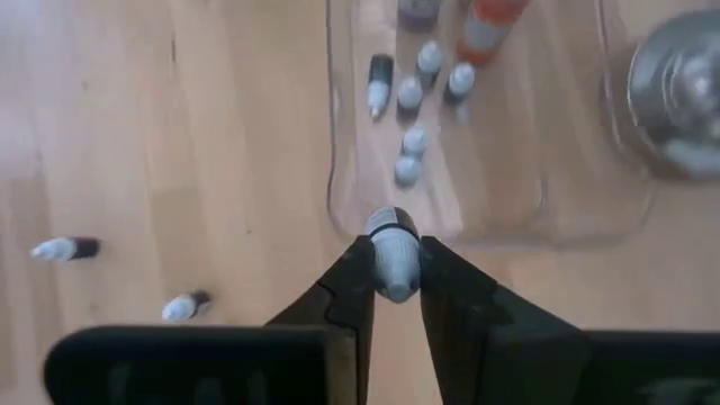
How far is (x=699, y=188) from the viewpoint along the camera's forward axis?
30.0 centimetres

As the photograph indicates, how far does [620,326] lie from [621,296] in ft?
0.082

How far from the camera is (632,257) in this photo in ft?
0.988

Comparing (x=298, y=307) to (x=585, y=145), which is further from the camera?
(x=585, y=145)

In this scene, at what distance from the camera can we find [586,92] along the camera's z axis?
0.309m

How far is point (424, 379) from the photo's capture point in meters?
0.306

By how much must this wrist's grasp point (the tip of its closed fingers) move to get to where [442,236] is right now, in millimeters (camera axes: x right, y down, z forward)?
(59, 9, 200)

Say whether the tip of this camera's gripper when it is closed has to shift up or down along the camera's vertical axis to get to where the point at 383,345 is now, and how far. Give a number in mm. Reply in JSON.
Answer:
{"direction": "down", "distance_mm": 103}

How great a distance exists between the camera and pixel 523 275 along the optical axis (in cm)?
30.8

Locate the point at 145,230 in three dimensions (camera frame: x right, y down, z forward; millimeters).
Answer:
(-189, 23, 319)

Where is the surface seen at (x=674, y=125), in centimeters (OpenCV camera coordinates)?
(24.2, -6.0, 27.8)

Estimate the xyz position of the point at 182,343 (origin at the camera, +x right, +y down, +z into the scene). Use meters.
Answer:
(-0.017, 0.013, 0.034)

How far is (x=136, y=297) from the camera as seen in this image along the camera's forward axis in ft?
1.042

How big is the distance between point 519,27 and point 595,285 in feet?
0.759

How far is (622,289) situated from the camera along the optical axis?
0.987ft

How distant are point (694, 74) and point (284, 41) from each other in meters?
0.325

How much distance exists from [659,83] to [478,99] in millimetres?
132

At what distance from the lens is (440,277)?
0.084 m

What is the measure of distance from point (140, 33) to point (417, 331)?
37.3 cm

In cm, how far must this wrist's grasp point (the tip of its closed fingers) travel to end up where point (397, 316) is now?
21.9

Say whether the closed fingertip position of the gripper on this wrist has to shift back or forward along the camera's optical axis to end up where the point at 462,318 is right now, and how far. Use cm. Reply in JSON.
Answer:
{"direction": "back", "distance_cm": 3.6}

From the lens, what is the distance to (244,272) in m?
0.313

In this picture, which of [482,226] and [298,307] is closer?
[298,307]

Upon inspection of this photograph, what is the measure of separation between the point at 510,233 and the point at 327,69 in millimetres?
213
